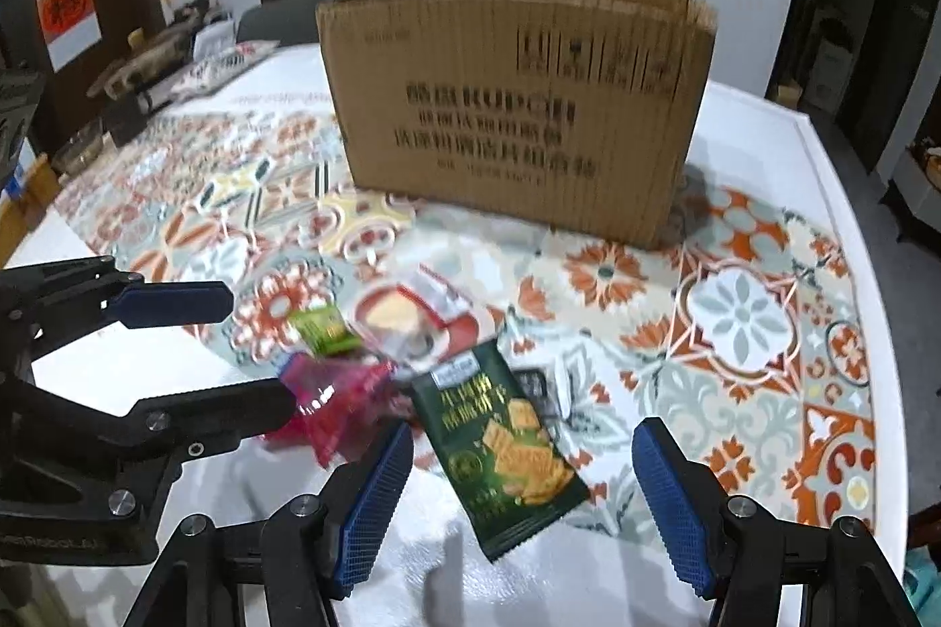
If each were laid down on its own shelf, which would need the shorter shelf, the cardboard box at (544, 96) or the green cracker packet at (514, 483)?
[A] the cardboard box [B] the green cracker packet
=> B
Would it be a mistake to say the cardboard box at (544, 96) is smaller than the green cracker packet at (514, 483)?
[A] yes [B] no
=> A
